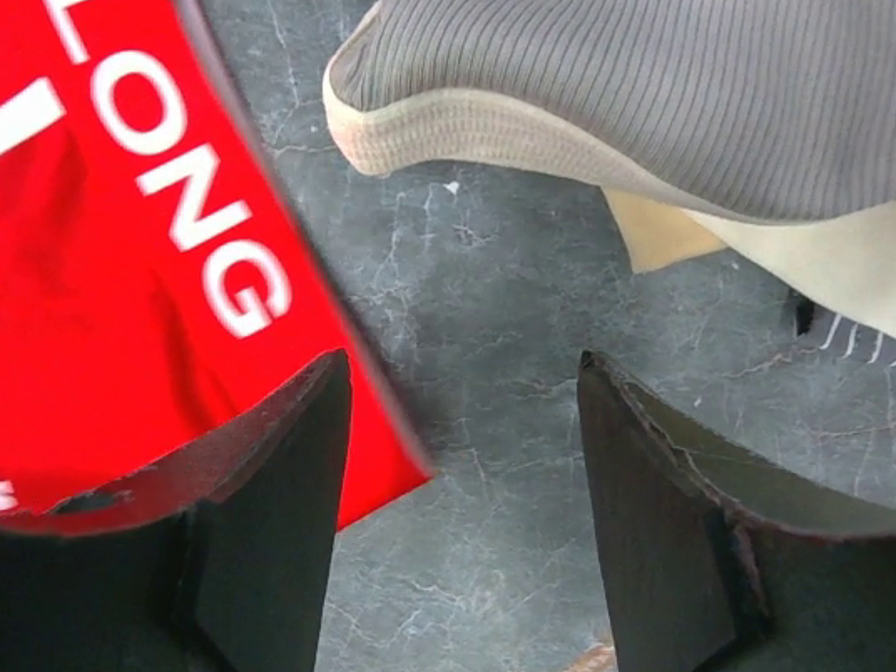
Input: Starting from the centre of the picture, which direction leads toward the red cloth seen at (9,295), left or right?
Output: Left.
Input: A vertical line starts at the photo's centre and slides sideways. To reach a side edge without ever crossing the red cloth seen at (9,295), which way should it slide, left or right?
Output: Right.
